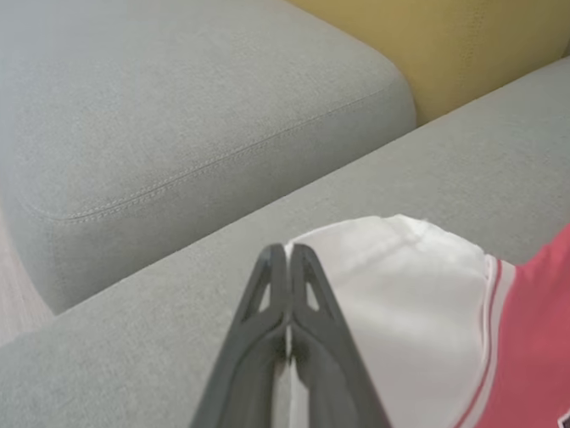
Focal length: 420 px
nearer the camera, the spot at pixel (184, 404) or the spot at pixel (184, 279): the spot at pixel (184, 404)
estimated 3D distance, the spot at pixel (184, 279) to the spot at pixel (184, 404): 8.7 cm
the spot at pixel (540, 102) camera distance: 42.5 cm
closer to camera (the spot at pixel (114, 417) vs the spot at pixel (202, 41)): the spot at pixel (114, 417)
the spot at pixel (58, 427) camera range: 24.0 cm
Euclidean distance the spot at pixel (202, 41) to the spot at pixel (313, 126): 22.1 cm
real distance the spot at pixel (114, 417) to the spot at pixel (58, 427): 3.3 cm
